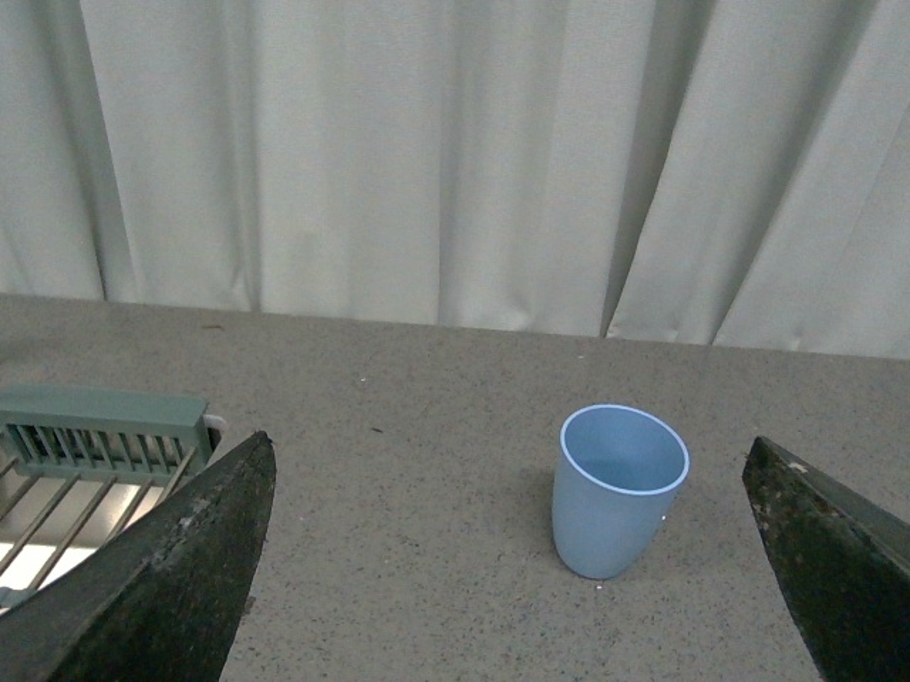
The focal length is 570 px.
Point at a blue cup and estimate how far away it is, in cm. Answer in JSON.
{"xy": [614, 490], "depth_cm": 32.2}
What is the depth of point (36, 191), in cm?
59.6
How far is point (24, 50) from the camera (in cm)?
52.7
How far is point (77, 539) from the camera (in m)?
0.436
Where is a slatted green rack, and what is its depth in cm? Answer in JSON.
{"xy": [100, 434], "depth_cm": 48.7}
